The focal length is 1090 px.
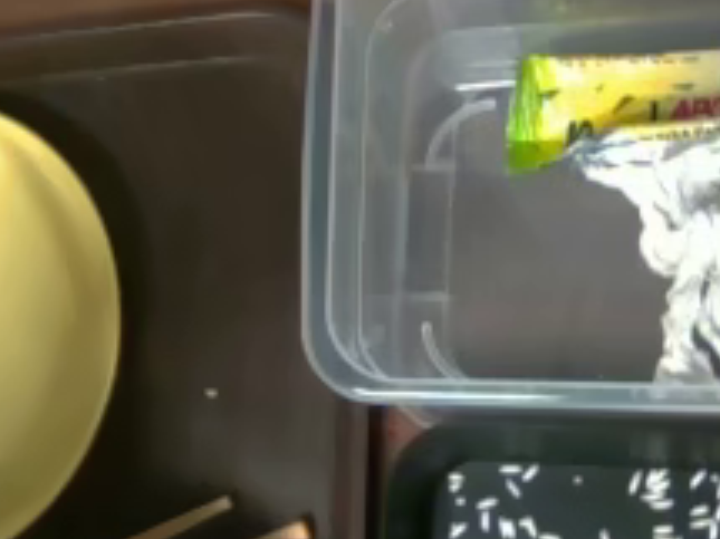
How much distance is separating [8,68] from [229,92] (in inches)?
3.77

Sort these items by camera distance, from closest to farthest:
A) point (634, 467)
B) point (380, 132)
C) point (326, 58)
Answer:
point (326, 58)
point (380, 132)
point (634, 467)

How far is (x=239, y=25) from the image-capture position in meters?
0.41

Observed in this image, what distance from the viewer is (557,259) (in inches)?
14.42

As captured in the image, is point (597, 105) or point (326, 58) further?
point (597, 105)

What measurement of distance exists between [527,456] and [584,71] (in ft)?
0.40

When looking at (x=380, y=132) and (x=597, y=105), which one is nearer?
(x=380, y=132)

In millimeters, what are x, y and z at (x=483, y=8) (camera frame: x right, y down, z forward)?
(35, -77, 339)

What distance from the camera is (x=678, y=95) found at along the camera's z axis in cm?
34.9

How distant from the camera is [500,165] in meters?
0.38

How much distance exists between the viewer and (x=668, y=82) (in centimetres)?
34.9

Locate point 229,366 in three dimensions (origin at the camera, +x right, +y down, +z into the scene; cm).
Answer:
(-4.7, 3.5, 38.4)

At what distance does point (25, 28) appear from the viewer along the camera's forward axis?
43.7cm

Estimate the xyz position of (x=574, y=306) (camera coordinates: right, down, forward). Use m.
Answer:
(0.067, 0.012, 0.362)

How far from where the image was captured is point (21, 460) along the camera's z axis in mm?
387

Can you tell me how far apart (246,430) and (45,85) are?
0.530 feet

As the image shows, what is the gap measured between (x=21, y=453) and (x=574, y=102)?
0.747ft

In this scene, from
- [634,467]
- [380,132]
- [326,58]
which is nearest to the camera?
[326,58]

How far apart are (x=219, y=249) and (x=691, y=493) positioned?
0.18 m

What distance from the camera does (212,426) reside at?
380 mm

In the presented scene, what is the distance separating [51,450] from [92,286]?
0.203 ft

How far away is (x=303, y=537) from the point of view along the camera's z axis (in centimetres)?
36.4

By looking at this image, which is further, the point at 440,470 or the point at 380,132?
the point at 440,470
